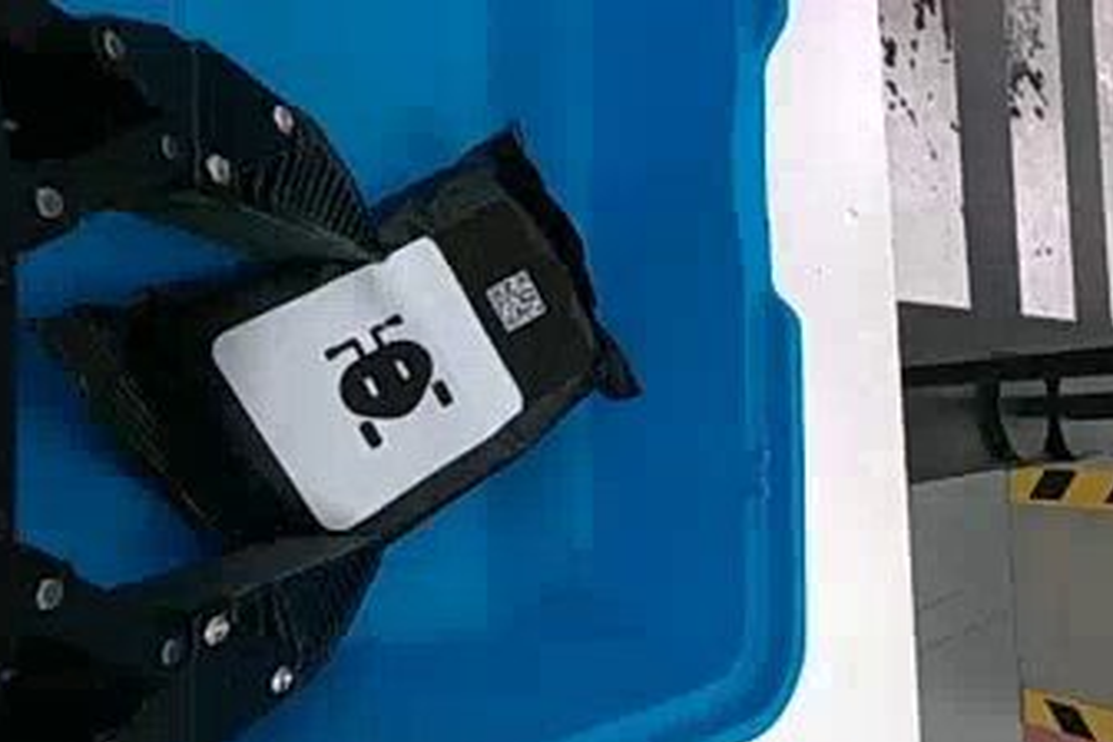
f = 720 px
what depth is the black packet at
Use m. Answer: 0.190 m
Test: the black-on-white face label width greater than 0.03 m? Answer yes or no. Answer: yes
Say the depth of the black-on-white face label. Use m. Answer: 0.171 m
